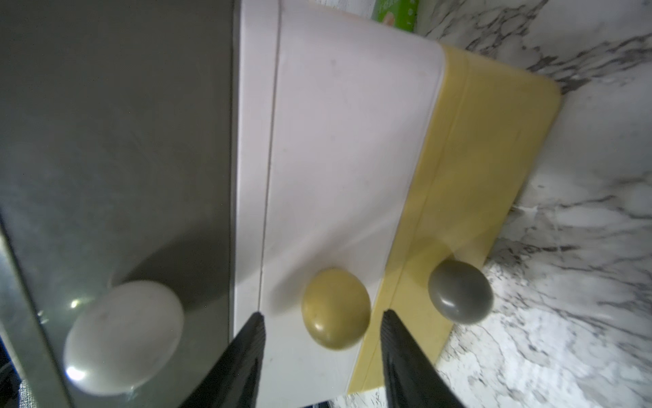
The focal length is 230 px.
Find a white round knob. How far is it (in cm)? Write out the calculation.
Pixel: (123, 337)
Endpoints: (90, 304), (157, 371)
Apparent size = √((157 − 90)² + (371 − 304)²) = 95 px
Real size ≈ 2.6 cm
Depth = focal length × real size ÷ apparent size = 230 × 2.6 ÷ 95 = 6.3 cm
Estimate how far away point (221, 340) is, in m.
0.098
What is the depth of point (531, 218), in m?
0.117
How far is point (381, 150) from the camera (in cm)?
8.5
